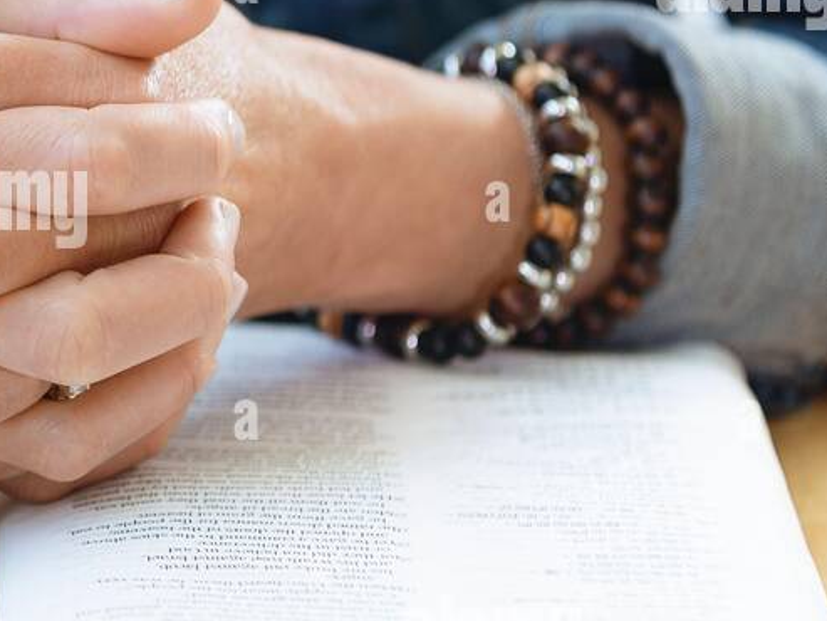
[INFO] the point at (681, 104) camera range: 64.0 cm
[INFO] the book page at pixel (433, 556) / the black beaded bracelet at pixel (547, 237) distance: 9.8 cm
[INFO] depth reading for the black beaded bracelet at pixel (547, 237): 62.5 cm
